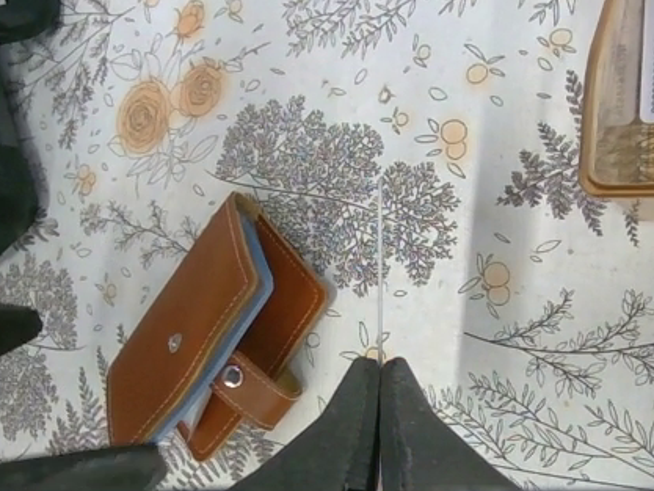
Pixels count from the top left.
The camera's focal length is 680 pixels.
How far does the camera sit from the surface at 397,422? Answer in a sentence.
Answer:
In camera coordinates, the surface at 397,422 has a depth of 10cm.
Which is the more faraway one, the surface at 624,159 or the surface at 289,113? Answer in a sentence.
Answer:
Given the surface at 624,159 and the surface at 289,113, the farther one from the lens is the surface at 289,113.
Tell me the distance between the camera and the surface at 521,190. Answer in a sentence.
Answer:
From the look of it, the surface at 521,190 is 25cm from the camera.
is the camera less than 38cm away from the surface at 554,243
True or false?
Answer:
true
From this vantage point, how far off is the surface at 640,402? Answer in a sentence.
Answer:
The surface at 640,402 is at a depth of 22cm.
